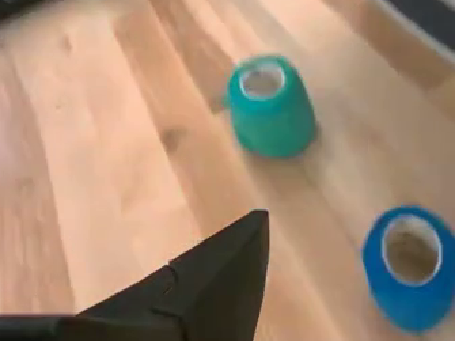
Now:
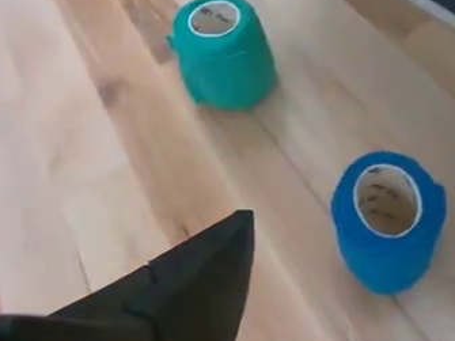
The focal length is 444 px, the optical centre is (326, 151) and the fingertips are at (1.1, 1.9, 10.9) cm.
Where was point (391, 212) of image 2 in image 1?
[415, 260]
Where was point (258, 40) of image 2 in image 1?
[300, 99]
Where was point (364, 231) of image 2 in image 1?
[391, 276]
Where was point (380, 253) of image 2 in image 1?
[406, 295]
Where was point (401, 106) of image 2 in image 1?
[431, 156]
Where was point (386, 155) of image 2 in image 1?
[413, 210]
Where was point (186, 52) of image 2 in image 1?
[238, 111]
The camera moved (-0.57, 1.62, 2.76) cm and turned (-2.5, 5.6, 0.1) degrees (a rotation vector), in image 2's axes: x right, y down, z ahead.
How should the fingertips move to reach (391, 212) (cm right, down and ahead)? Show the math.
Match in image 1: (415, 260)
Lens distortion: small
Without the rotation = (415, 260) rotated by (2.5, -5.6, -0.1) degrees = (370, 238)
Parallax in y = 238 − 212 = 26 px
Pixels from centre = 238 − 151 = 87 px
Depth = (focal length × move down − pixels from centre × move ahead) ÷ parallax = (444 × 1.62 − 87 × 2.76) ÷ 26 = (719.28 − 240.12) ÷ 26 = 479.16 ÷ 26 = 18.4 cm
Right of the camera = (x − centre x) × depth ÷ focal length = (391 − 326) × 18.4 ÷ 444 = 2.7 cm
Down from the camera = (y − centre y) × depth ÷ focal length = (212 − 151) × 18.4 ÷ 444 = 2.5 cm
Offset = (right, down, depth) − fingertips = (2.7, 2.5, 18.4) − (1.1, 1.9, 10.9) = (1.6, 0.6, 7.5) cm
Between the fingers? no
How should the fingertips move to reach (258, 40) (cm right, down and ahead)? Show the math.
Match in image 1: (300, 99)
Lens distortion: small
Without the rotation = (300, 99) rotated by (2.5, -5.6, -0.1) degrees = (256, 79)
Parallax in y = 79 − 40 = 39 px
Pixels from centre = 79 − 151 = -72 px
Depth = (focal length × move down − pixels from centre × move ahead) ÷ parallax = (444 × 1.62 − (-72) × 2.76) ÷ 39 = (719.28 − (-198.72)) ÷ 39 = 918 ÷ 39 = 23.5 cm
Right of the camera = (x − centre x) × depth ÷ focal length = (258 − 326) × 23.5 ÷ 444 = -3.6 cm
Down from the camera = (y − centre y) × depth ÷ focal length = (40 − 151) × 23.5 ÷ 444 = -5.9 cm
Offset = (right, down, depth) − fingertips = (-3.6, -5.9, 23.5) − (1.1, 1.9, 10.9) = (-4.7, -7.8, 12.6) cm
Between the fingers? no
